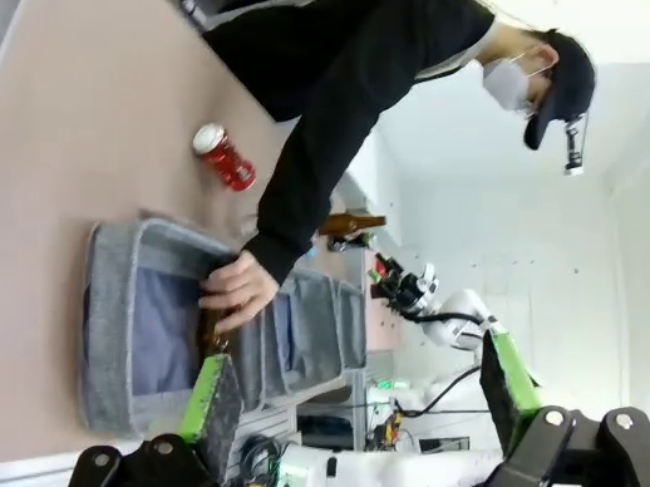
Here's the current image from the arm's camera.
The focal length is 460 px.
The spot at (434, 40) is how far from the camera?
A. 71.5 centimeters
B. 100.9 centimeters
A.
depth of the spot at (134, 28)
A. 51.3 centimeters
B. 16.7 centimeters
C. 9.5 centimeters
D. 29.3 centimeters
A.
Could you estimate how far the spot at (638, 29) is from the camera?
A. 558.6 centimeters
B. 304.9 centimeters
B.
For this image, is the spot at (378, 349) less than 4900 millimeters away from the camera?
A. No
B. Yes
B.
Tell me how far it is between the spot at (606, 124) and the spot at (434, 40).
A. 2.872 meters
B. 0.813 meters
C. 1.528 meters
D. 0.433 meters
A.
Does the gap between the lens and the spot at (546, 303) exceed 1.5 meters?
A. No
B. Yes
B.
